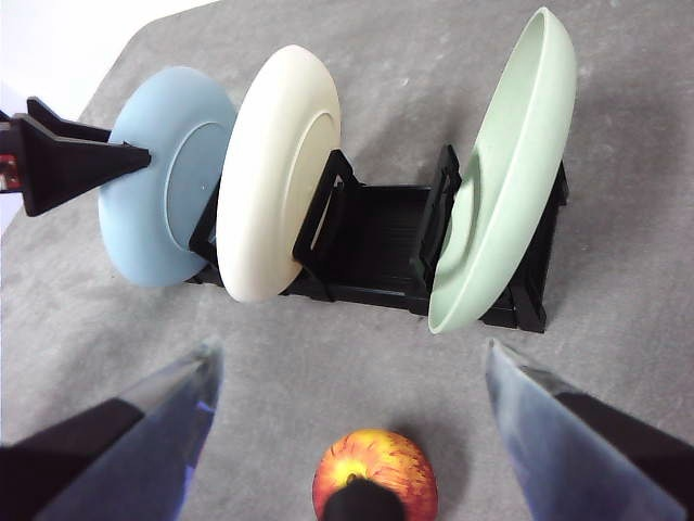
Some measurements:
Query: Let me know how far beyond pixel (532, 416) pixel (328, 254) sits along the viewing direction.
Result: ~32.5 cm.
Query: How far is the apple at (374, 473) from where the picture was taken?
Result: ~28.0 cm.
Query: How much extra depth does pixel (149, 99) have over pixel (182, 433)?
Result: ~26.9 cm.
